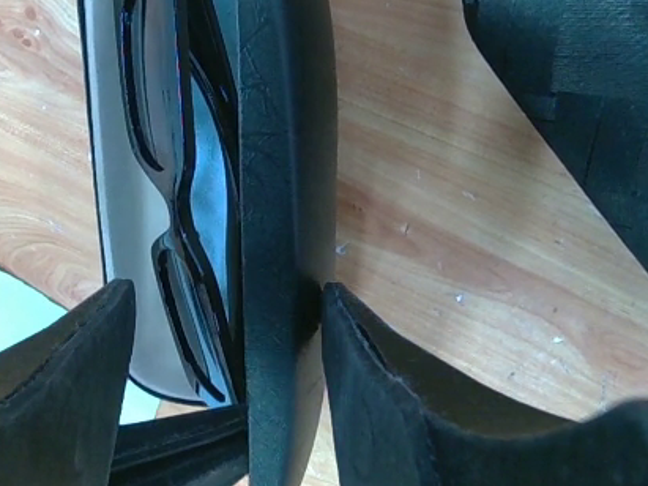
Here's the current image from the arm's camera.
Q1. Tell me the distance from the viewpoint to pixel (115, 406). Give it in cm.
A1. 13 cm

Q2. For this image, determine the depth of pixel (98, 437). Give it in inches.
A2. 4 in

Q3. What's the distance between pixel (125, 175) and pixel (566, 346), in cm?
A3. 15 cm

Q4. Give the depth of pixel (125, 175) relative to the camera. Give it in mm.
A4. 197 mm

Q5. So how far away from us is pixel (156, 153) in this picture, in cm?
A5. 18 cm

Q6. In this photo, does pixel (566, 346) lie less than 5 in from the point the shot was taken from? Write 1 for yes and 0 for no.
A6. 0

